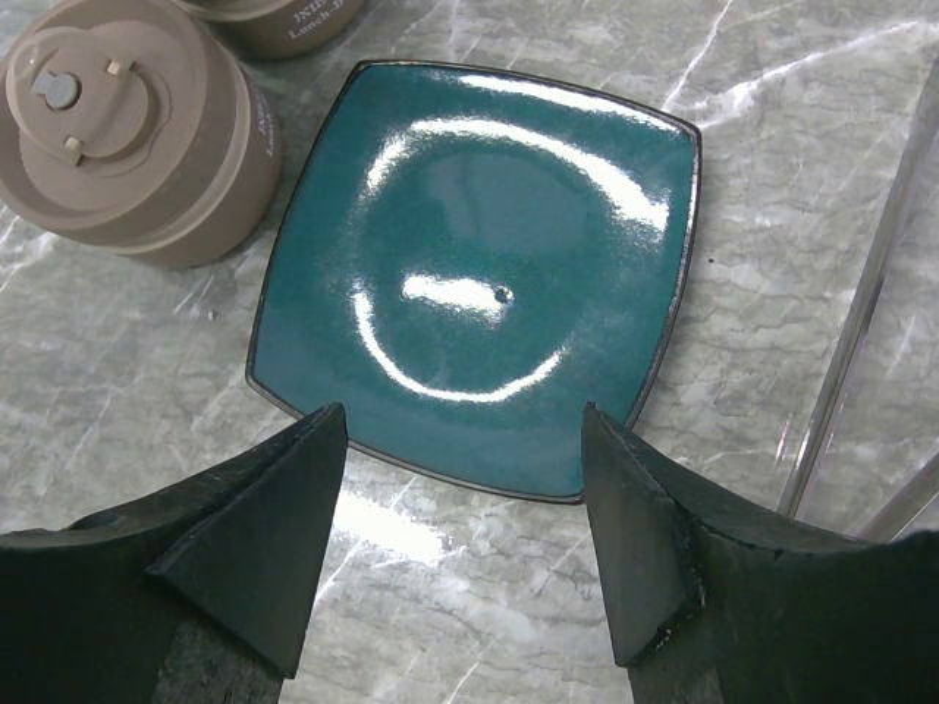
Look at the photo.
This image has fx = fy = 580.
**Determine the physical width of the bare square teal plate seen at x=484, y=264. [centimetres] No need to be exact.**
~19 centimetres

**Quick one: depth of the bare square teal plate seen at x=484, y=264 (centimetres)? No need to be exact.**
~26 centimetres

